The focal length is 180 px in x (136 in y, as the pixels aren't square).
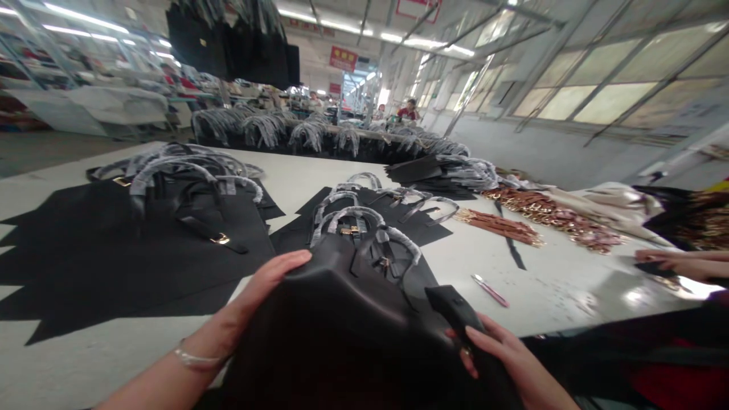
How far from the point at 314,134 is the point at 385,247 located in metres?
1.226

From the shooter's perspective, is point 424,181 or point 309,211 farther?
point 424,181

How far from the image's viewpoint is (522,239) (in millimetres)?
685

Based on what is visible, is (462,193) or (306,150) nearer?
(462,193)

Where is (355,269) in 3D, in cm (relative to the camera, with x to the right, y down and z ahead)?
(-1.7, 12.9, 27.8)

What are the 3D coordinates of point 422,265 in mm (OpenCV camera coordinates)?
(152, 210, 486)

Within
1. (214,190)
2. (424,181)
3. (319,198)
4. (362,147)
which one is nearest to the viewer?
(214,190)

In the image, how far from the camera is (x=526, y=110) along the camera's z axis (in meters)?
3.055

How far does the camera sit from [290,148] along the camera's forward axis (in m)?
1.287

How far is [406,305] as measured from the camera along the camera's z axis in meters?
0.320

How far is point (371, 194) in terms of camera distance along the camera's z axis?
774mm

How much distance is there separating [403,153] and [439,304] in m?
1.848

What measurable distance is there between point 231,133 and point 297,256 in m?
1.461

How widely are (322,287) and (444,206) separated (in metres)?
0.740

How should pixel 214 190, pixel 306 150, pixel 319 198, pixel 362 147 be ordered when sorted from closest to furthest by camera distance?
pixel 214 190 < pixel 319 198 < pixel 306 150 < pixel 362 147

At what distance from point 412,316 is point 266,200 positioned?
622 millimetres

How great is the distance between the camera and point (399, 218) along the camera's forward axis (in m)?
0.678

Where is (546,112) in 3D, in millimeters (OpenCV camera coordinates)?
(2825, -1985, 2801)

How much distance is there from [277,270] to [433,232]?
0.551 metres

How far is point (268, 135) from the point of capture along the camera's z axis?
1.211m

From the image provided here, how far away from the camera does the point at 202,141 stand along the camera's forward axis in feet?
3.932

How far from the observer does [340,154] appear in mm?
1545

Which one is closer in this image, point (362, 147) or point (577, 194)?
point (577, 194)
